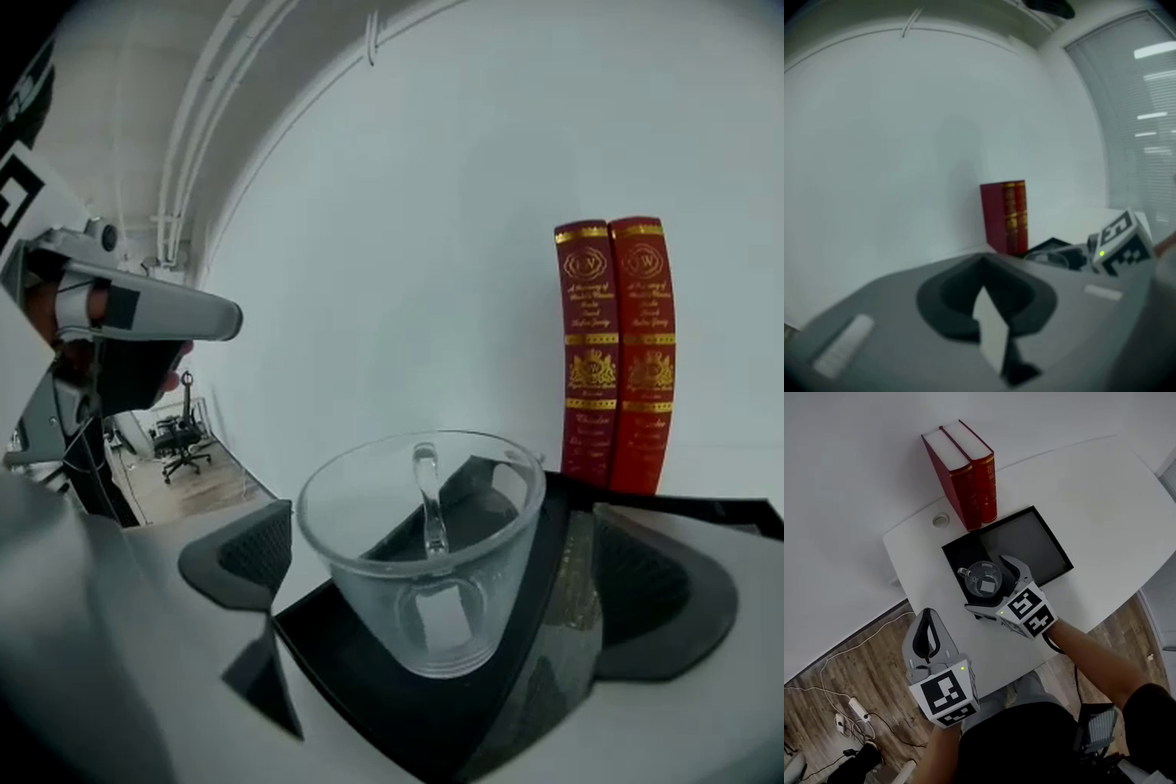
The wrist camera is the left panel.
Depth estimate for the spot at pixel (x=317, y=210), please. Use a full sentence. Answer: The spot at pixel (x=317, y=210) lies at roughly 62.0 cm from the camera.
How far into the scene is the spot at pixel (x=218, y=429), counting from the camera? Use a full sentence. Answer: Along the camera's viewing axis, the spot at pixel (x=218, y=429) is 248.7 cm out.
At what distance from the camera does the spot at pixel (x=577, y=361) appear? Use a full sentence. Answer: The camera sees the spot at pixel (x=577, y=361) at a depth of 15.8 cm.
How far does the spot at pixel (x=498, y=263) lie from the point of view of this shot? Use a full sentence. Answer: The image puts the spot at pixel (x=498, y=263) at a depth of 32.8 cm.
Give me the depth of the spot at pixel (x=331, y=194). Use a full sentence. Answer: The z-distance from the camera to the spot at pixel (x=331, y=194) is 57.0 cm.
